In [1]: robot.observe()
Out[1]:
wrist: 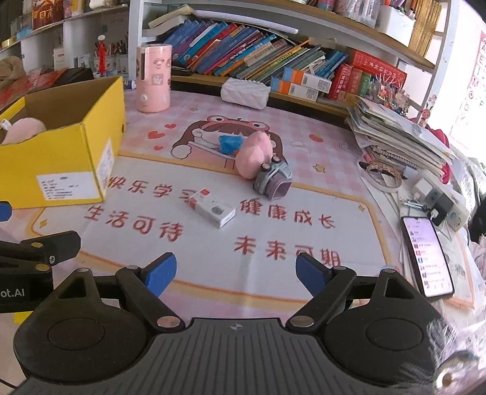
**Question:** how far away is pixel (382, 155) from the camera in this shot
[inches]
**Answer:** 17.4 inches

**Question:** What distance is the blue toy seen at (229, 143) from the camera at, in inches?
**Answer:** 14.7 inches

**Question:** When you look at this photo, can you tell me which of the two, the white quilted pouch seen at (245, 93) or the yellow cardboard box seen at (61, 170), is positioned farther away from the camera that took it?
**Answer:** The white quilted pouch

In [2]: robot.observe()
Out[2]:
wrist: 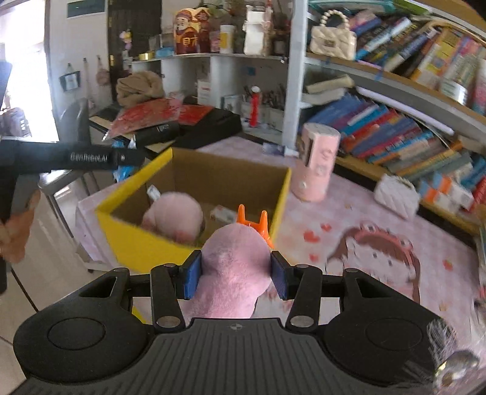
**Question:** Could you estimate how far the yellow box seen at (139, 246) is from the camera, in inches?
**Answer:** 10.7 inches

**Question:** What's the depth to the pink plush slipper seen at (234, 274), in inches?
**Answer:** 4.4 inches

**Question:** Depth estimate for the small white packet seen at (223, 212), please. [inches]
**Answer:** 16.9 inches

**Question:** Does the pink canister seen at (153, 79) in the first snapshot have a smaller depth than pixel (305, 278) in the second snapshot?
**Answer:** No

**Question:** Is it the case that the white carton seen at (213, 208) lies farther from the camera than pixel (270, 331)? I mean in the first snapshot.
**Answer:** Yes

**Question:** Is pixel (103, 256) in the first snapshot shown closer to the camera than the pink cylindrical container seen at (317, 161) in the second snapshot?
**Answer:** Yes

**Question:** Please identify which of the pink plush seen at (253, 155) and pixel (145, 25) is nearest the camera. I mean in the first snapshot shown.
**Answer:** The pink plush seen at (253, 155)

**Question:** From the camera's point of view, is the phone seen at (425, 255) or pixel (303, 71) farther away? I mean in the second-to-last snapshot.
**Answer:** Pixel (303, 71)

